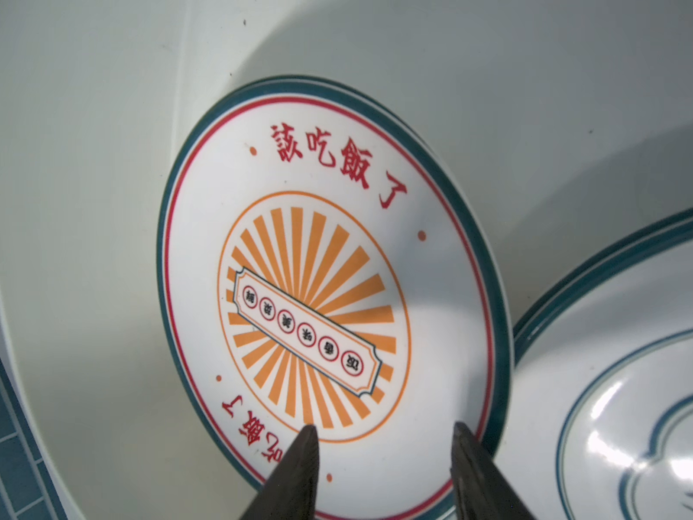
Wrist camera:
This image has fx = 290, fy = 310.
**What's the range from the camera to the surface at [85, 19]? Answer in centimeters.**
13.6

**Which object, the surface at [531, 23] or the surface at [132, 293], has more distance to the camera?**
surface at [132, 293]

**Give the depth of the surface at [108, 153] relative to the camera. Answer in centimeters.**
16.8

